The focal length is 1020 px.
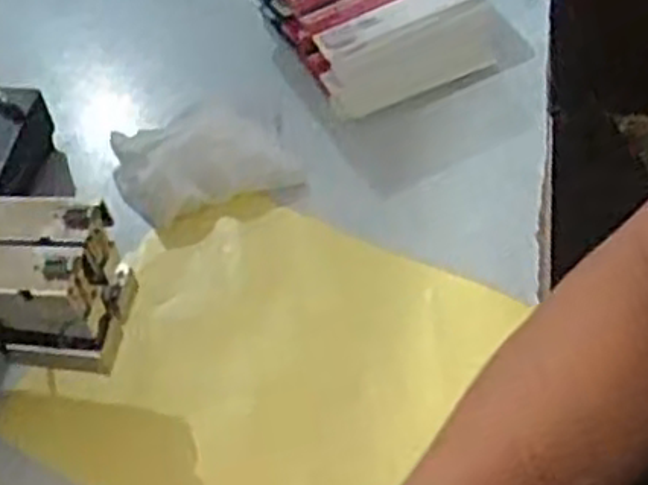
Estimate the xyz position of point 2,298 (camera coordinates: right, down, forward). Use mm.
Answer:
(-144, 25, 447)

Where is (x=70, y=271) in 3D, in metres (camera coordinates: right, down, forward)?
(-0.110, 0.013, 0.437)

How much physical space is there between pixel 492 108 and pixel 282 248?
0.167 m

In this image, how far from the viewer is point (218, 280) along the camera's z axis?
1.869 feet

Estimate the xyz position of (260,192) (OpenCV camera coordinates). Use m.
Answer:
(-0.037, -0.030, 0.601)

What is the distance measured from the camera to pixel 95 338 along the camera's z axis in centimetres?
46.8

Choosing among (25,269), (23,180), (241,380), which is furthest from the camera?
(23,180)

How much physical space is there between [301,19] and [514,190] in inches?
6.39

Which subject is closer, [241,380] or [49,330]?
[49,330]

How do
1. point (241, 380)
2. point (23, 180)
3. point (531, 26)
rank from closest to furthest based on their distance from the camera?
point (241, 380) < point (23, 180) < point (531, 26)

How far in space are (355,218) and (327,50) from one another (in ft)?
0.326

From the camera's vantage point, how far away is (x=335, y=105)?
626mm

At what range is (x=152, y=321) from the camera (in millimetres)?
556

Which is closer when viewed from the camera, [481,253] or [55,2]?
[481,253]

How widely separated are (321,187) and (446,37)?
0.392 feet

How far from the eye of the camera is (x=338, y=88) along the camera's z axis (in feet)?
1.989

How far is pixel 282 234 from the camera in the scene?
586mm

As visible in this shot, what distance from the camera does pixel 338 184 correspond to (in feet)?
1.988

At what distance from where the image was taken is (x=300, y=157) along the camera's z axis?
61.5cm

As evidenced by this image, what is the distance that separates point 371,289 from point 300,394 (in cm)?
7.4

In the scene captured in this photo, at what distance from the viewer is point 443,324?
0.546m

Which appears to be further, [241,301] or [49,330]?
[241,301]
